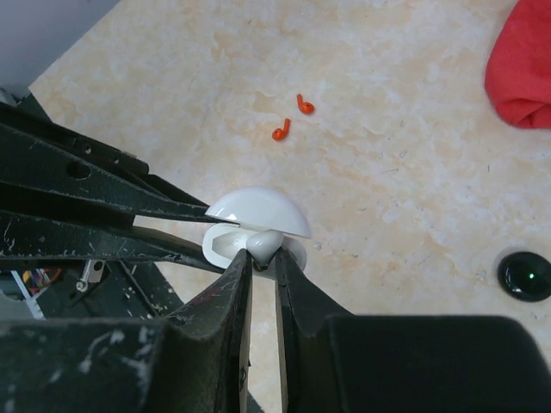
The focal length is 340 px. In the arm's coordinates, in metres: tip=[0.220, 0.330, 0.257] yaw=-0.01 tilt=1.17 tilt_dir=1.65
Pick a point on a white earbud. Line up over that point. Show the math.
White earbud: pixel (262, 245)
Spot straight below the gripper: (267, 255)
Gap right in the image ≈ 0.000 m
Gap up in the image ≈ 0.002 m
Image right, in the arm's axes = (cos(yaw), sin(yaw)) = (cos(-0.01), sin(-0.01)) = (1.000, -0.010)
Image up, in the arm's axes = (-sin(yaw), cos(yaw)) = (0.010, 1.000)
Move = gap right × image right + gap up × image up = 0.000 × (1.000, -0.010) + 0.002 × (0.010, 1.000) = (0.000, 0.002) m
Goal = tip + move = (0.220, 0.330) + (0.000, 0.002) = (0.220, 0.332) m
Distance to move = √(0.000² + 0.002²) = 0.002 m
Lined up to begin with (within 0.02 m)? 0.002 < 0.02, so yes
